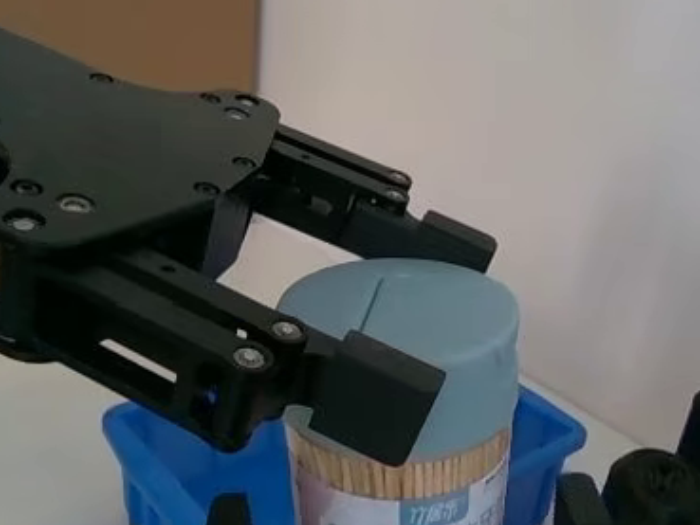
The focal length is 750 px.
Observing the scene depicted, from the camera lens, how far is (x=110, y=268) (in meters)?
0.122

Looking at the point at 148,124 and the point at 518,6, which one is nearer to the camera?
the point at 148,124

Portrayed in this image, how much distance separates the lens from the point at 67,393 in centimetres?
55.0

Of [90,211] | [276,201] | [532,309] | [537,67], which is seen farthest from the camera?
[532,309]

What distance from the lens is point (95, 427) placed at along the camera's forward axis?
517 mm

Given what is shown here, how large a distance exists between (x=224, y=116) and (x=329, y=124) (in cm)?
61.7

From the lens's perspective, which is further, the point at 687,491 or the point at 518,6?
the point at 518,6

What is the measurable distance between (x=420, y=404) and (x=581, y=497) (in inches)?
1.82

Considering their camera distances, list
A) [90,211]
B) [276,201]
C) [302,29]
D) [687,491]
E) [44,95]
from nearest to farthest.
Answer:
[90,211]
[44,95]
[276,201]
[687,491]
[302,29]

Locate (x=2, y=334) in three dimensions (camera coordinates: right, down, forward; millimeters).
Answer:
(-57, 12, 125)

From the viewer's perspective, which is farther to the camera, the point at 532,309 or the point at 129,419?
the point at 532,309

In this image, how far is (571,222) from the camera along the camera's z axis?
576 mm

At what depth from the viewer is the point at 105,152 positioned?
14.2cm

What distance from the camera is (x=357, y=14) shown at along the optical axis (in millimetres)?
714

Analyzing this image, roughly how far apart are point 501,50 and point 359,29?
17.4cm

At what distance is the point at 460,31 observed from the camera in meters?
0.626

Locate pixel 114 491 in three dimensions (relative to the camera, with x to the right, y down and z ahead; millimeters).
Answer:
(-145, 142, 466)

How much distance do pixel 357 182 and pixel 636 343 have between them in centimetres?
43.6

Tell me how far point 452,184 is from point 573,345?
0.583 ft

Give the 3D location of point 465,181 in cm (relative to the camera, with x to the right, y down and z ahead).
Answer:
(10.2, -7.1, 65.2)

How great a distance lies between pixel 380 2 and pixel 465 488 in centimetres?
61.4

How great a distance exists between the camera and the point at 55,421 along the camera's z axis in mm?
520

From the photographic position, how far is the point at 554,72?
1.847 feet
